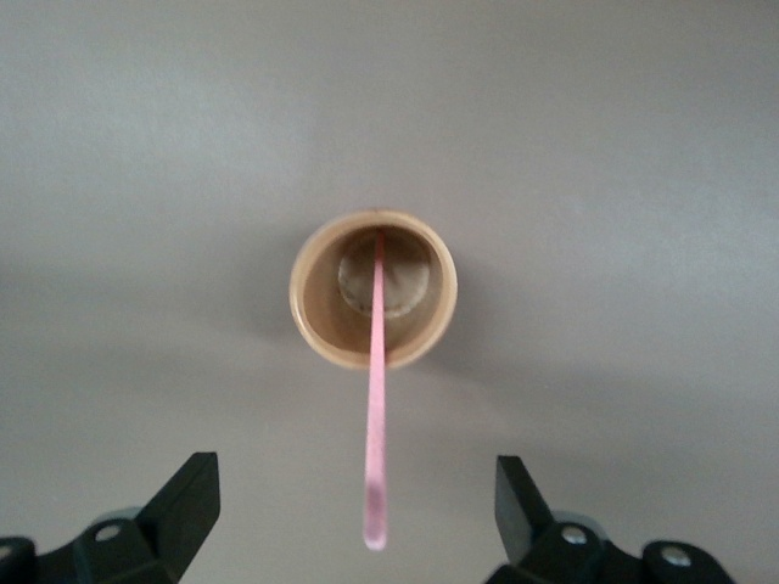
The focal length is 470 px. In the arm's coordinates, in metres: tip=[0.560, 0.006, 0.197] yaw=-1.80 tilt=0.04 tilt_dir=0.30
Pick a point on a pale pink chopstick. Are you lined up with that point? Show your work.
Pale pink chopstick: pixel (374, 520)
Where the gripper would land: (365, 443)
Offset right in the image ≈ 0.005 m
Offset up in the image ≈ -0.017 m
Image right, in the arm's axes = (cos(yaw), sin(yaw)) = (cos(-1.80), sin(-1.80)) = (-0.227, -0.974)
Image up, in the arm's axes = (-sin(yaw), cos(yaw)) = (0.974, -0.227)
Move = offset right × image right + offset up × image up = 0.005 × (-0.227, -0.974) + (-0.017) × (0.974, -0.227) = (-0.018, -0.001) m
Goal = tip + move = (0.560, 0.006) + (-0.018, -0.001) = (0.542, 0.005) m
Distance to move = √((-0.018)² + (-0.001)²) = 0.018 m
Lined up (within 0.02 m)? 0.018 < 0.02, so yes
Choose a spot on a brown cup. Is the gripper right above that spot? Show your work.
Brown cup: pixel (331, 282)
Where the gripper would land: (365, 443)
Offset right in the image ≈ -0.032 m
Offset up in the image ≈ 0.055 m
Image right, in the arm's axes = (cos(yaw), sin(yaw)) = (cos(-1.80), sin(-1.80)) = (-0.227, -0.974)
Image up, in the arm's axes = (-sin(yaw), cos(yaw)) = (0.974, -0.227)
Move = offset right × image right + offset up × image up = -0.032 × (-0.227, -0.974) + 0.055 × (0.974, -0.227) = (0.061, 0.019) m
Goal = tip + move = (0.560, 0.006) + (0.061, 0.019) = (0.621, 0.025) m
Distance to move = √(0.061² + 0.019²) = 0.064 m
Lined up (within 0.02 m)? 0.064 ≥ 0.02, so no
